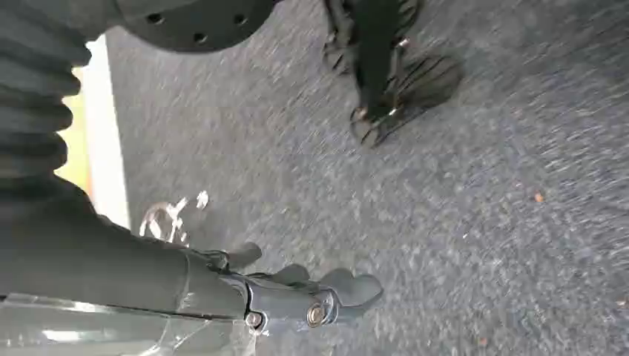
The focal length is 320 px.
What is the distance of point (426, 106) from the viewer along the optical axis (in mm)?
451

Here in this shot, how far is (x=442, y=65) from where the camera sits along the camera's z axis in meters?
0.442

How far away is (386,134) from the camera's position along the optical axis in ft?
1.580
